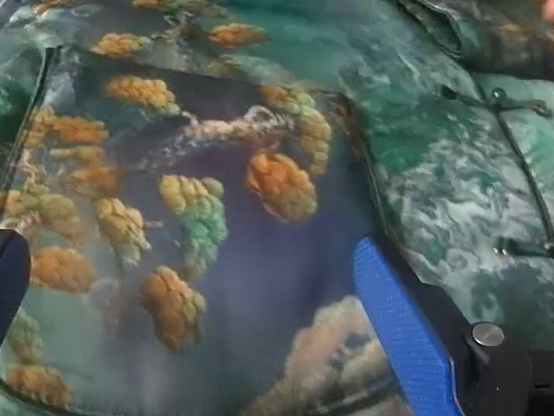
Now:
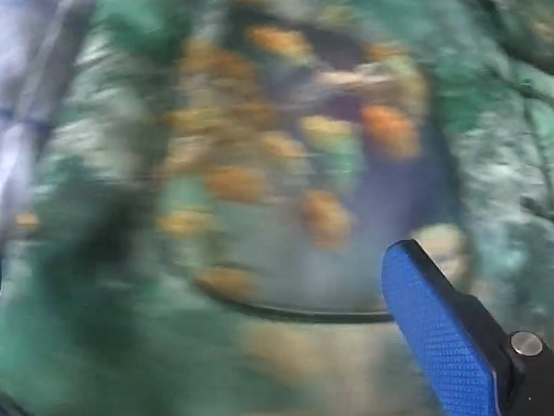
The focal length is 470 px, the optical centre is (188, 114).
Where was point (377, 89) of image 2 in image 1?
[265, 137]
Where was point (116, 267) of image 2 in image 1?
out of view
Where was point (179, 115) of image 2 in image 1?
[12, 194]
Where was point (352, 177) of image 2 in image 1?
[220, 247]
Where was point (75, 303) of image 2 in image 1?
out of view
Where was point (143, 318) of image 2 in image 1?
out of view
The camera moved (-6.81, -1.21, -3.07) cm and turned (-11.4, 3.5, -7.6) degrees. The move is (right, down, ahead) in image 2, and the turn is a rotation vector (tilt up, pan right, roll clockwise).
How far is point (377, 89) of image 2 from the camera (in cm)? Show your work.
Same point in image 1: (265, 137)
Lens distortion: too large to triangulate
Depth by eye: about 20.9 cm
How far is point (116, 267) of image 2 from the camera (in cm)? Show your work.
Same point in image 1: out of view, so can't triangulate
Depth by eye: about 14.1 cm
